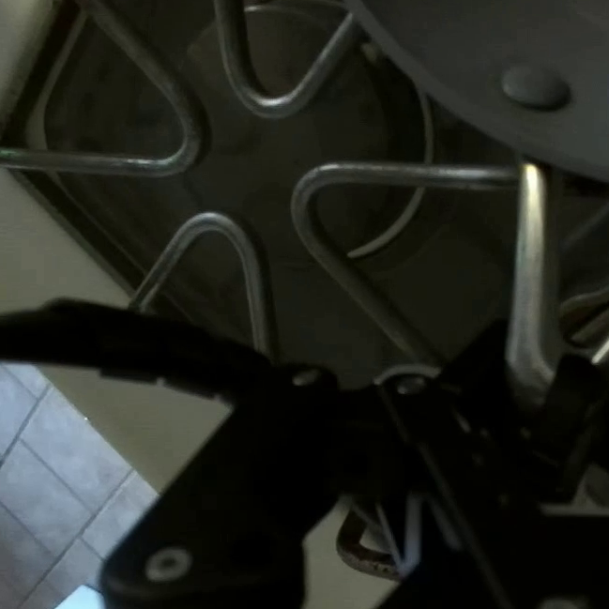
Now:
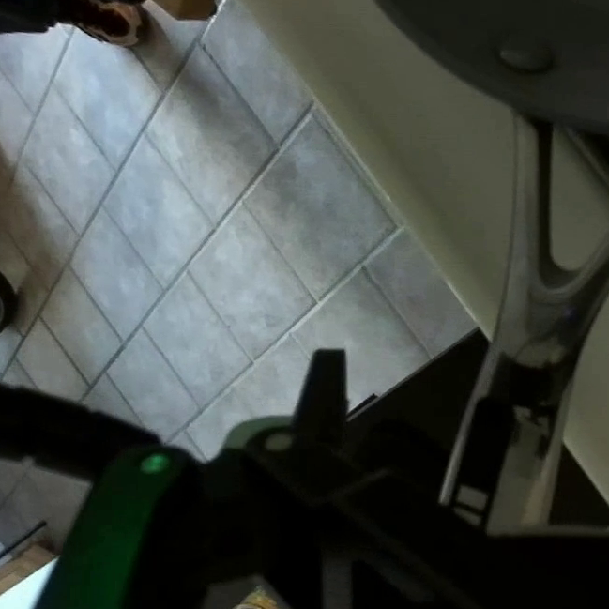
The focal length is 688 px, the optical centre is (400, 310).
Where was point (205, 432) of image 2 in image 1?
[102, 534]
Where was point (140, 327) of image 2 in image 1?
[17, 439]
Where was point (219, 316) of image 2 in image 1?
hidden
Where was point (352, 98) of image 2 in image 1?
[81, 389]
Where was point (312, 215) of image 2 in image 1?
hidden
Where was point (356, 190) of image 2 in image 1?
hidden
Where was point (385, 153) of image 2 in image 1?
[116, 430]
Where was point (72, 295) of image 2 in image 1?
out of view
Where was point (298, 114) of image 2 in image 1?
hidden
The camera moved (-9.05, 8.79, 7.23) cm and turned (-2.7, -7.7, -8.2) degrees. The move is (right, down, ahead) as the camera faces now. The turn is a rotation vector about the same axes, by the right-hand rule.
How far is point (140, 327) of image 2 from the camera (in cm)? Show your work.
Match in image 1: (17, 439)
Lens distortion: small
With the camera's turn undone = (17, 439) rotated by (2.7, 7.7, 8.2) degrees = (121, 353)
Disparity in y = 353 - 327 = 26 px
Pixels from centre = 353 - 310 = 43 px
Depth = (focal length * move down - pixels from centre * move ahead) / disparity = (688 * 8.79 - 43 * 7.23) / 26 = (6047.52 - 310.89) / 26 = 5736.63 / 26 = 220.6 cm
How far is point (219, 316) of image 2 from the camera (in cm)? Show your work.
Match in image 1: hidden, so can't triangulate
Depth by eye: about 198.8 cm
